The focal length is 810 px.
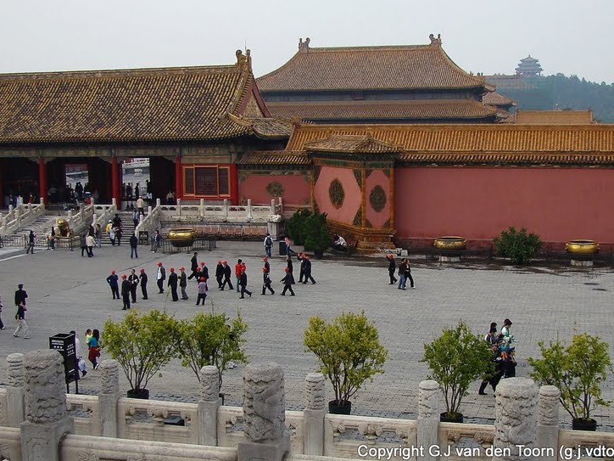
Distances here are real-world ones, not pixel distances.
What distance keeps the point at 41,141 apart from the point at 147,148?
519cm

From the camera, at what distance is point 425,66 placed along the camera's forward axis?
5549 centimetres

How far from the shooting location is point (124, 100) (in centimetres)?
4078

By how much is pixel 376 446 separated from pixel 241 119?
27.1m

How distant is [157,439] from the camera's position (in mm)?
12224

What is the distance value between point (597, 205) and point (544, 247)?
2505mm

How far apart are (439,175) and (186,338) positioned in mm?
19782

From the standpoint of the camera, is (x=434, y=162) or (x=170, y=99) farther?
(x=170, y=99)

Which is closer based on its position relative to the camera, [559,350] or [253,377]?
[253,377]

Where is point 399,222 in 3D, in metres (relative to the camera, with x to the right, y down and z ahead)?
(3.70, -0.31, 32.68)

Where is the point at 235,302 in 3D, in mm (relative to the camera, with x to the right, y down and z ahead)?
(-2066, 2080, 23484)

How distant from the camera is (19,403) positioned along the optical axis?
38.6 feet

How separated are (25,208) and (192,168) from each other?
314 inches

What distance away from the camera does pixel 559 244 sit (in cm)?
3085

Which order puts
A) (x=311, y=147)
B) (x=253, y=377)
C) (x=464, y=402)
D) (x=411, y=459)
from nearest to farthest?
(x=253, y=377)
(x=411, y=459)
(x=464, y=402)
(x=311, y=147)

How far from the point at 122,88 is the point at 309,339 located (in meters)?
30.7

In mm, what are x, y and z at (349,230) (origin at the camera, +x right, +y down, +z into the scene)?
(1738, 0, 32953)

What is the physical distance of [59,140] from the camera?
3861 cm

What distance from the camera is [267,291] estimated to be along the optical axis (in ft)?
82.4

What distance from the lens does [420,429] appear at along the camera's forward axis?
36.4ft

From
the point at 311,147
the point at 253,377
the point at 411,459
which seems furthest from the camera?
the point at 311,147

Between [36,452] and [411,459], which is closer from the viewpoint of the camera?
[36,452]

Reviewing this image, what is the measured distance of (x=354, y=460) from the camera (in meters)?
7.11
